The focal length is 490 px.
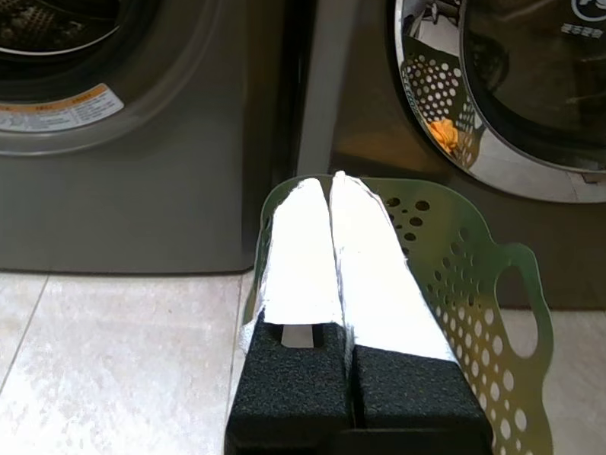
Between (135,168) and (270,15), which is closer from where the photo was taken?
(270,15)

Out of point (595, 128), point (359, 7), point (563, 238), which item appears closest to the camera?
point (359, 7)

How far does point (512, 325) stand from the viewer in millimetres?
898

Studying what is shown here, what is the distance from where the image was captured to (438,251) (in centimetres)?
69.7

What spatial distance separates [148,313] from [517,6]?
68.9 cm

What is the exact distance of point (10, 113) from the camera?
2.044 feet

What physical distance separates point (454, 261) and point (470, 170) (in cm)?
12.6

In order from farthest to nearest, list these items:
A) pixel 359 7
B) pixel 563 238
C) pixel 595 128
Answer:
pixel 563 238 → pixel 595 128 → pixel 359 7

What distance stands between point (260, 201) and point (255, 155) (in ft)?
0.338

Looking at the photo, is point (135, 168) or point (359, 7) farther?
point (135, 168)

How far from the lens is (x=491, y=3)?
1.545ft

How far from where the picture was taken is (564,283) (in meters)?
0.844

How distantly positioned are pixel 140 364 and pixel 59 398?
0.123 m

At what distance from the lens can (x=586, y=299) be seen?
0.886 metres

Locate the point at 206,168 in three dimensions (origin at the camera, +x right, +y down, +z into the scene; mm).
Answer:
(-136, -83, 685)

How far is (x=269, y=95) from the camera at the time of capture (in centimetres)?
62.2

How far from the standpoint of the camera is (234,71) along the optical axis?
573 millimetres

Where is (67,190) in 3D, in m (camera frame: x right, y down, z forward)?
(-0.339, -0.053, 0.694)

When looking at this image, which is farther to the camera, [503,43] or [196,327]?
[196,327]

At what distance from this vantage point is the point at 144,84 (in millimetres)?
604

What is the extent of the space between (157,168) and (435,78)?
0.382m

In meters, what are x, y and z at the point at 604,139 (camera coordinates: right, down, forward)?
(0.372, -0.110, 0.614)

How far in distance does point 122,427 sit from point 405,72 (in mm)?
614
